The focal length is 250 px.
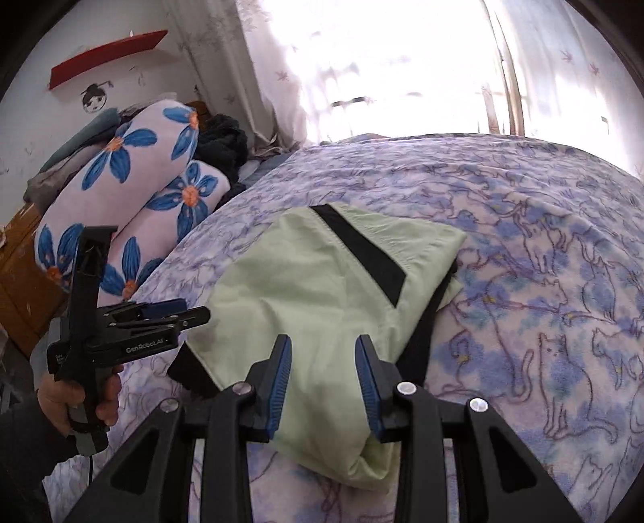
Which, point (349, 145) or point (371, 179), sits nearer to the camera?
point (371, 179)

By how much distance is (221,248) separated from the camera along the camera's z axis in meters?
0.49

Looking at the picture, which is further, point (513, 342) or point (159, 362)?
point (159, 362)

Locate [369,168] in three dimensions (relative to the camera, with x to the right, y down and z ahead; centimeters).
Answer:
(11.9, -28.2, 59.0)

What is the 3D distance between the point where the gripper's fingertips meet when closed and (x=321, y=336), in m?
0.09

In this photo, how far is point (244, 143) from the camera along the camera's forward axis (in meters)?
0.83

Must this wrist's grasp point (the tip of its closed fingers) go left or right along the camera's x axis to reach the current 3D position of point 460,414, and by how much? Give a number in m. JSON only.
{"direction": "right", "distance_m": 0.044}

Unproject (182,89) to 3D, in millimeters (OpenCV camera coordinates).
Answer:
(-820, -1090, 941)

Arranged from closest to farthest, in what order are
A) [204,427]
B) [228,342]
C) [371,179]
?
[204,427]
[228,342]
[371,179]

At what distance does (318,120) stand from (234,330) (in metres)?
1.07

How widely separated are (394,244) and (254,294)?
172mm

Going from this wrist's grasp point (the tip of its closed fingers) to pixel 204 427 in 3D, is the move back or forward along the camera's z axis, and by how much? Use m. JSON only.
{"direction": "back", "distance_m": 0.069}

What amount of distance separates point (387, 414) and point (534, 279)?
27.3 centimetres

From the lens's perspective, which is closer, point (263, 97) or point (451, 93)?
point (451, 93)

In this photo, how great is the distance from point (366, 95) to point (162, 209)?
0.89 meters

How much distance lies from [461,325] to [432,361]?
0.159ft

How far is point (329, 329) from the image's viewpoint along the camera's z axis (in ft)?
0.72

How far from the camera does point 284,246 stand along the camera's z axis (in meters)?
0.33

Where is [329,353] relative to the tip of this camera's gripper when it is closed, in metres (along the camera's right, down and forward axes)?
(0.004, 0.026, 0.068)

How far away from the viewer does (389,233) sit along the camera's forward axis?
0.28 metres

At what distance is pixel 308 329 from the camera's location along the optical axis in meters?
0.23

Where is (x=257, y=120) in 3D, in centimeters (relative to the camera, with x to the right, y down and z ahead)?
(-30.2, -72.4, 94.4)

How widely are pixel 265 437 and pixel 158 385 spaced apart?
310 mm

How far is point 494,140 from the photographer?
0.57 metres

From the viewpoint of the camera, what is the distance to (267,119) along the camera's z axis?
94.9 cm

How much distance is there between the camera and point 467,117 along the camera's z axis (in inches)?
27.07

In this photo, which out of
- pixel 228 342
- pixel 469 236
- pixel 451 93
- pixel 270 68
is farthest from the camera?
pixel 270 68
